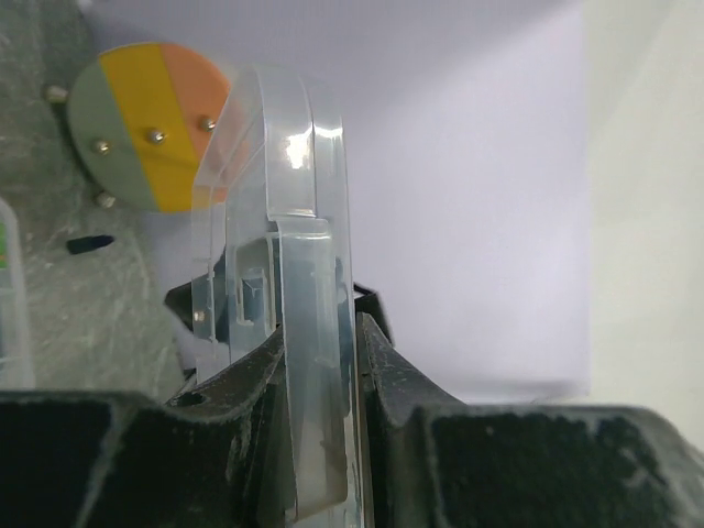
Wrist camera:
### Tell me the distance between the camera and pixel (494,158). Use cm. Roughly is fine. Number only.
84

### Can you tell me whether pixel (483,143) or pixel (184,108) is closer to the camera?
pixel (184,108)

### Would you say pixel (154,141) or pixel (154,255) is farther from the camera?
pixel (154,255)

### Give me the depth of pixel (627,54). Use cm. Roughly is fine. Number only.
81

